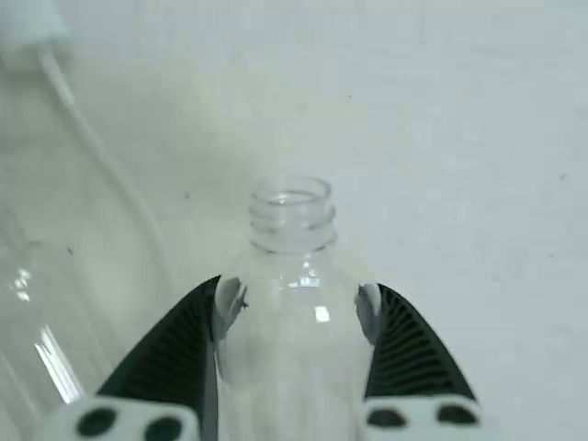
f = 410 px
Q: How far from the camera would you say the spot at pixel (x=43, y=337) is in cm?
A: ~17.1cm
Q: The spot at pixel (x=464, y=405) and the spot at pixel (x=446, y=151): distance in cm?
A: ~12.1cm
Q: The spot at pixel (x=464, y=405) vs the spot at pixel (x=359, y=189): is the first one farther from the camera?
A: nope
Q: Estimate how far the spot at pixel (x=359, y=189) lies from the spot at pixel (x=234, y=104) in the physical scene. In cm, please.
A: ~6.1cm
